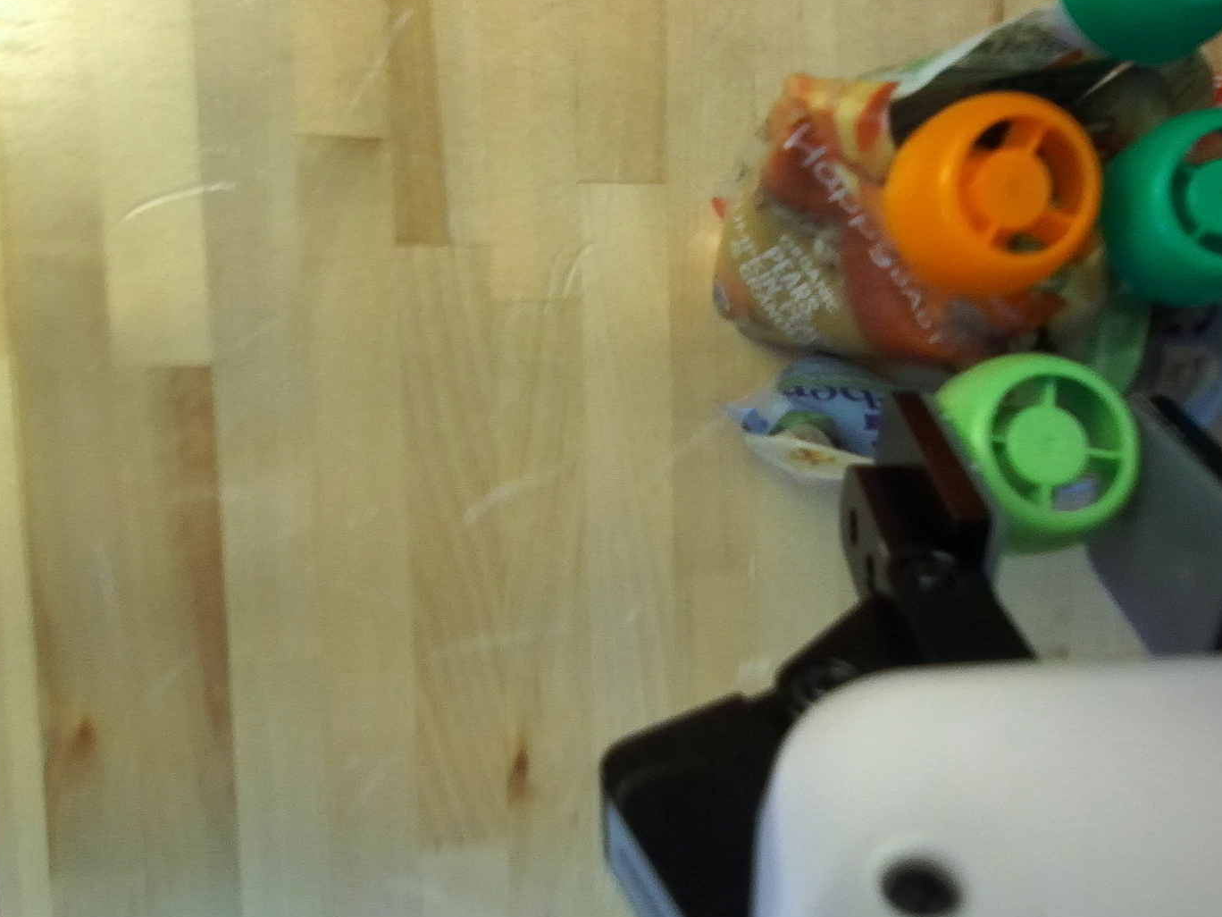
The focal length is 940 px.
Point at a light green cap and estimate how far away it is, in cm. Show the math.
Location: (1044, 449)
Edges: (1006, 355), (1092, 530)
Apparent span = √((1092 - 1006)² + (530 - 355)²) = 195 px
Physical span ≈ 3.1 cm
Distance = focal length · physical span / apparent span = 940 · 3.1 / 195 = 14.9 cm
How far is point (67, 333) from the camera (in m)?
0.279
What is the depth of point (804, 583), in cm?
31.8
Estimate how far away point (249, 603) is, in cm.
29.3
